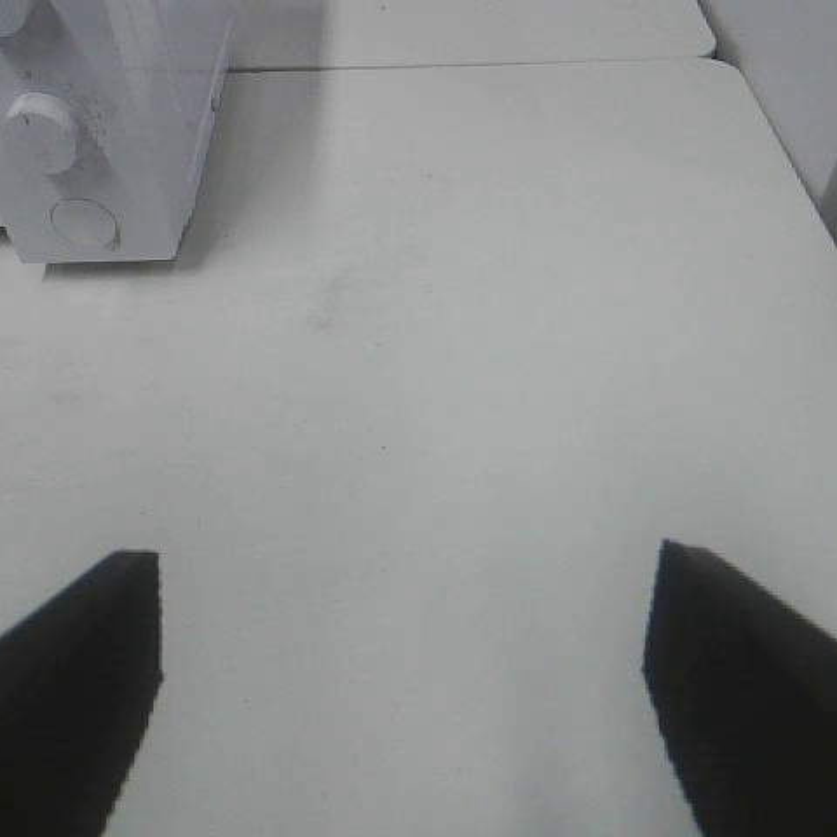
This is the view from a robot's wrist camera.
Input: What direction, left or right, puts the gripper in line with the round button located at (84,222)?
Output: left
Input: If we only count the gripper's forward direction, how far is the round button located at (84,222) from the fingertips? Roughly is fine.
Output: 40 centimetres
